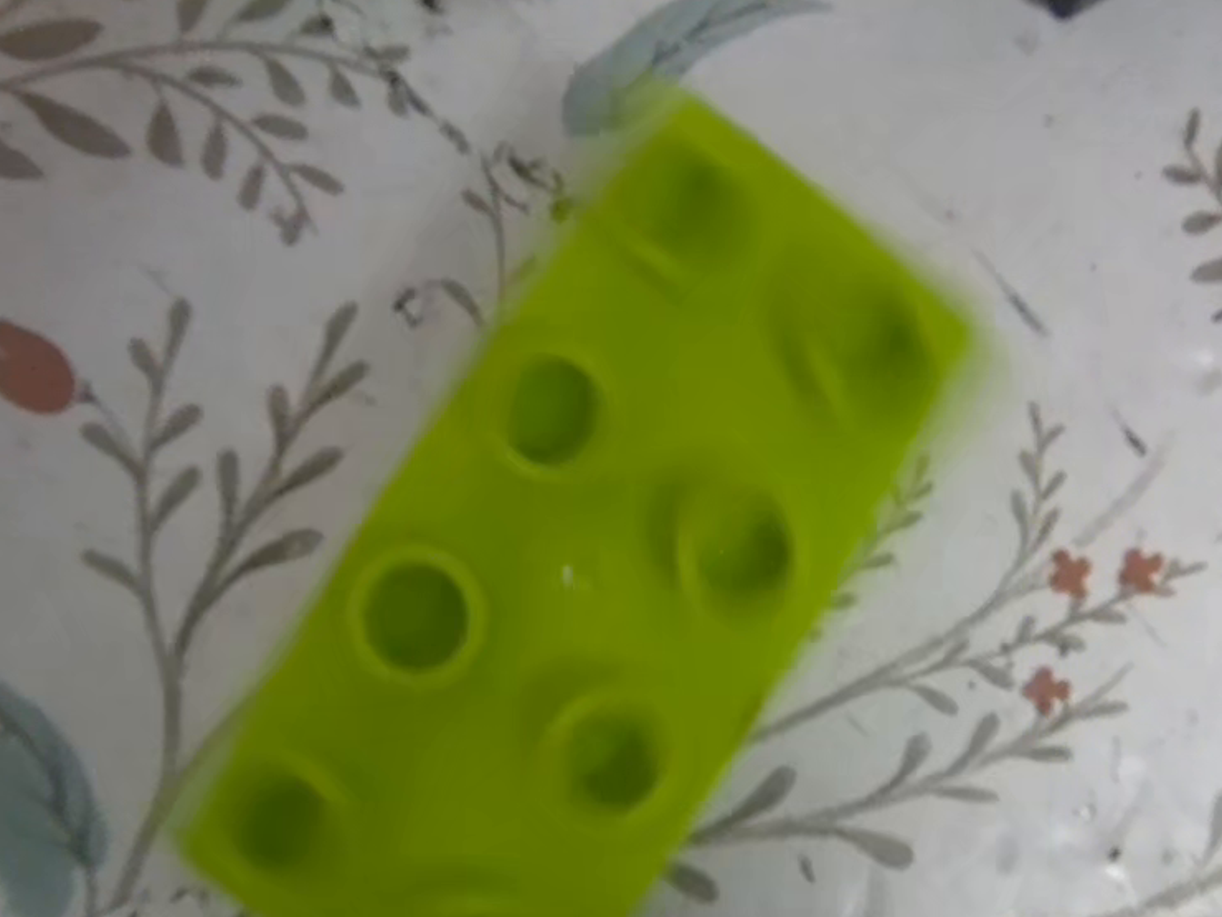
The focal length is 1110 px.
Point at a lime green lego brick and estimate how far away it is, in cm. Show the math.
Pixel: (448, 793)
Edge pixels: (405, 463), (763, 700)
Span in pixels = √((763 - 405)² + (700 - 463)²) = 429 px
Real span ≈ 3.5 cm
Depth = focal length · real span / span in pixels = 1110 · 3.5 / 429 = 9.1 cm
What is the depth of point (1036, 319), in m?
0.098
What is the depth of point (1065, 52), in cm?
9.8
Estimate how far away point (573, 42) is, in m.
0.097
